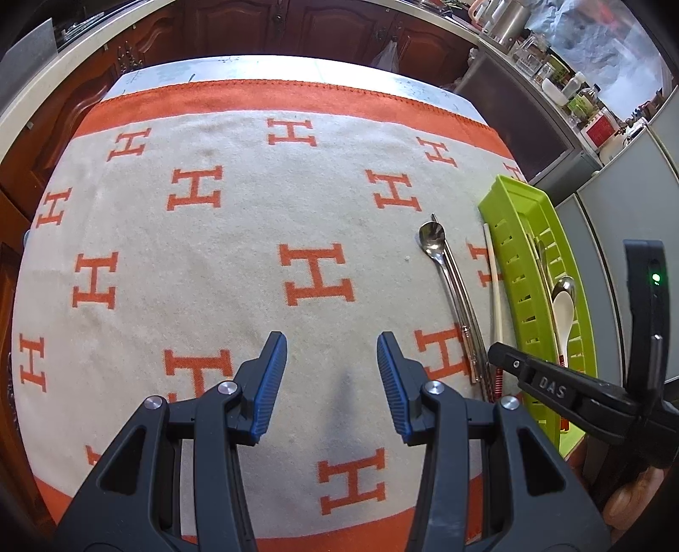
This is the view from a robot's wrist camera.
How far is point (x=282, y=404) from where the picture was taken? Roughly is fine.
approximately 14 cm
how far is point (x=225, y=260) from point (x=282, y=404) in real life
Roughly is fine.
approximately 10 cm
Find out if point (x=470, y=395) is farther than 7.3 cm from the camera
yes
